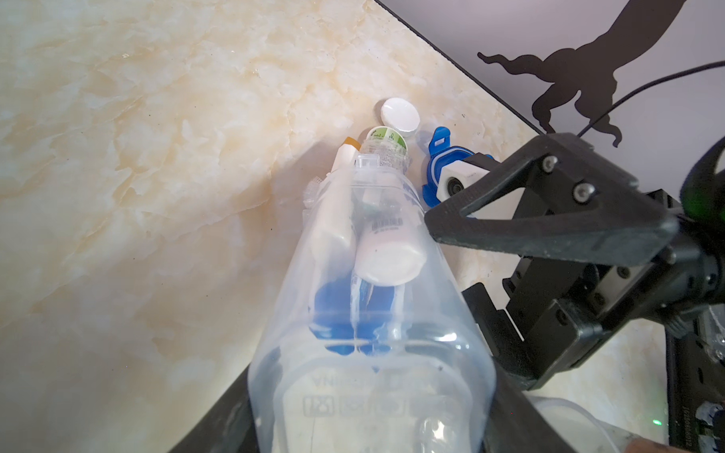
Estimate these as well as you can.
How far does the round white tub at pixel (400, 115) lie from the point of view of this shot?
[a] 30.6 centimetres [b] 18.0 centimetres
a
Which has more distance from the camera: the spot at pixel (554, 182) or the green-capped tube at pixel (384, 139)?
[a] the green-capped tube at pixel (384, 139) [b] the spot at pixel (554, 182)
a
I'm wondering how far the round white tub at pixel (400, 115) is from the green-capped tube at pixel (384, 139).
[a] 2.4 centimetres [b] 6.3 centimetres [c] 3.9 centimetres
b
